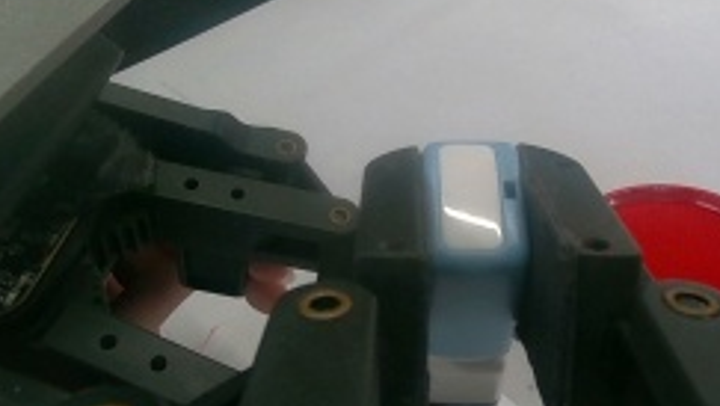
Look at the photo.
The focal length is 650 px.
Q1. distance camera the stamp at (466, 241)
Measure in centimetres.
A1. 8.5 cm

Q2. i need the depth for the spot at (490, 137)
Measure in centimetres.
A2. 31.8 cm

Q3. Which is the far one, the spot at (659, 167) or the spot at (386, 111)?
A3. the spot at (386, 111)

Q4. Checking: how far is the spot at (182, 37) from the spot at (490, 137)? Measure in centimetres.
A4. 101.6 cm

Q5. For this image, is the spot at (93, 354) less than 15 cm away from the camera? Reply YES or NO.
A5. YES

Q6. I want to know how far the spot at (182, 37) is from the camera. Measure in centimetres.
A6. 121.3 cm

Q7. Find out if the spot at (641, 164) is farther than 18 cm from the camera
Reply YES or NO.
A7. YES

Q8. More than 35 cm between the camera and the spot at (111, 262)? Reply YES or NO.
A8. NO

